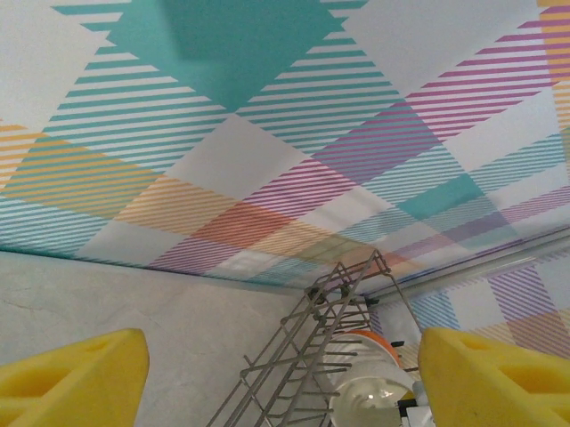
The distance from the camera to the white bowl at pixel (374, 401) comes out to 0.439 m.
The spot at (532, 91) lies at a distance from the white bowl at pixel (374, 401) of about 0.382 m.
Between the spot at (163, 116) and the spot at (343, 369), the one that comes first in depth is the spot at (163, 116).
The spot at (163, 116) and the spot at (437, 174) sit about 0.287 m from each other.
Between the spot at (95, 68) and the spot at (180, 390), the distance is 0.345 m.
By my estimate, the spot at (180, 390) is 0.393 m from the camera.
Of the spot at (437, 174) and the spot at (532, 91), the one nearer the lens is the spot at (532, 91).
From the spot at (139, 341) to the spot at (343, 369) it is 0.445 m.
